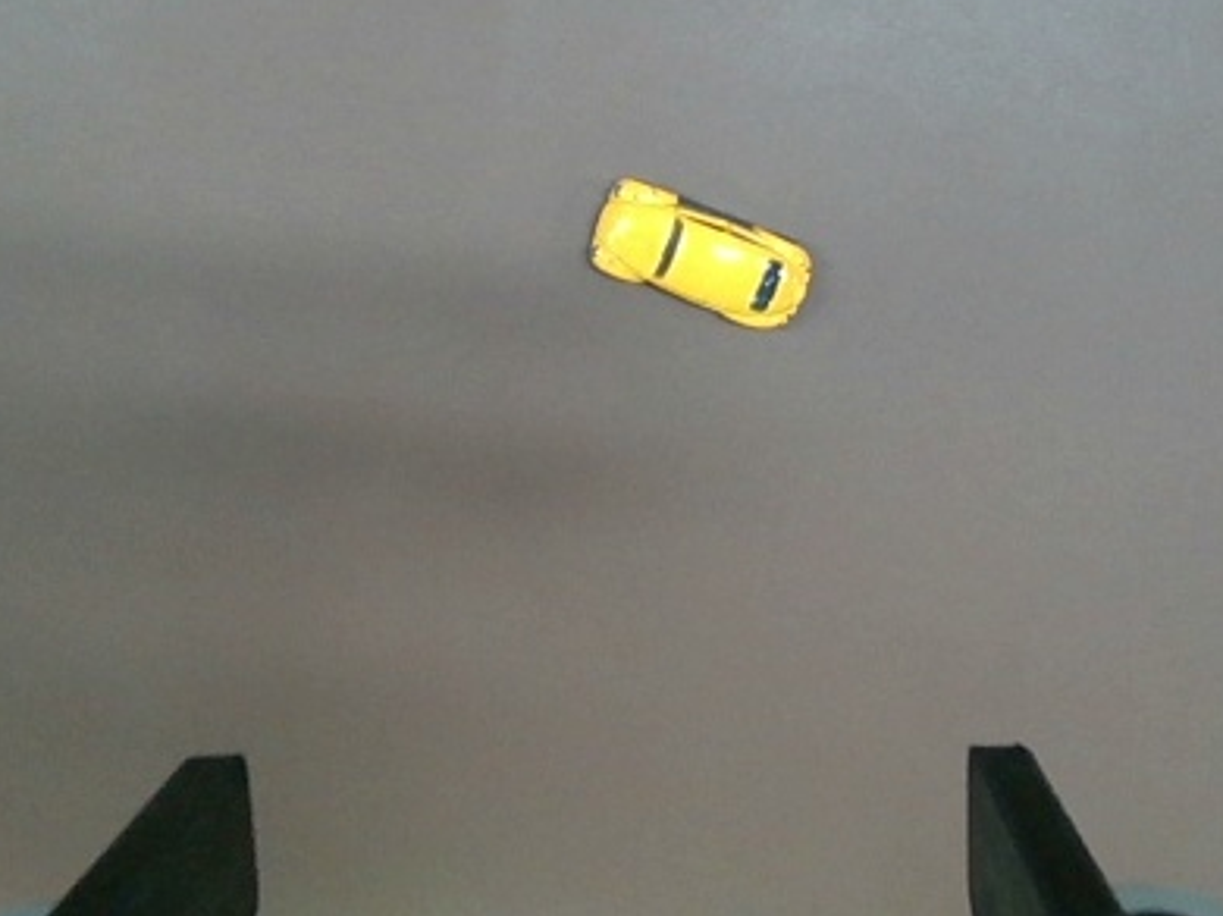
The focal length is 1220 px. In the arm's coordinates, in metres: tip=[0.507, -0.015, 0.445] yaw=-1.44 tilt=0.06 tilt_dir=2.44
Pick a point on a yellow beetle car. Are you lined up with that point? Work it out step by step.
Yellow beetle car: at (710, 258)
Going straight down, the gripper lands at: (703, 309)
Gap right in the image ≈ 0.003 m
Gap up in the image ≈ 0.026 m
Image right, in the arm's axes = (cos(yaw), sin(yaw)) = (cos(-1.44), sin(-1.44)) = (0.130, -0.991)
Image up, in the arm's axes = (-sin(yaw), cos(yaw)) = (0.991, 0.130)
Move = gap right · image right + gap up · image up = 0.003 · (0.130, -0.991) + 0.026 · (0.991, 0.130) = (0.026, 0.000) m
Goal = tip + move = (0.507, -0.015) + (0.026, 0.000) = (0.533, -0.015) m
Distance to move = √(0.026² + 0.000²) = 0.026 m
Lined up (within 0.02 m)? 0.026 ≥ 0.02, so no
